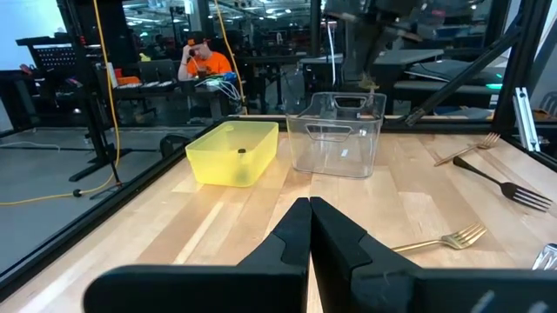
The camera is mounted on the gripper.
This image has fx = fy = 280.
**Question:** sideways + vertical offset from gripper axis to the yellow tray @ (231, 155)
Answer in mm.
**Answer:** Left: 94 millimetres; down: 97 millimetres.

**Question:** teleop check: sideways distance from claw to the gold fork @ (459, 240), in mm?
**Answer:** Right: 203 millimetres.

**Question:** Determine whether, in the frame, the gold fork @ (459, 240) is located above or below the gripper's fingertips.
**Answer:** Below.

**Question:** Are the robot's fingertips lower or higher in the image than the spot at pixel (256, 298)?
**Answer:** Higher.

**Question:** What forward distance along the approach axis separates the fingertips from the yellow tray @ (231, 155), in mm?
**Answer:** 345 millimetres.

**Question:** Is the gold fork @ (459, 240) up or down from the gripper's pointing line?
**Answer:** Down.

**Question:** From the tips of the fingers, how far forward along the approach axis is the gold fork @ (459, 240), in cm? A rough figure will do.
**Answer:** 19 centimetres.

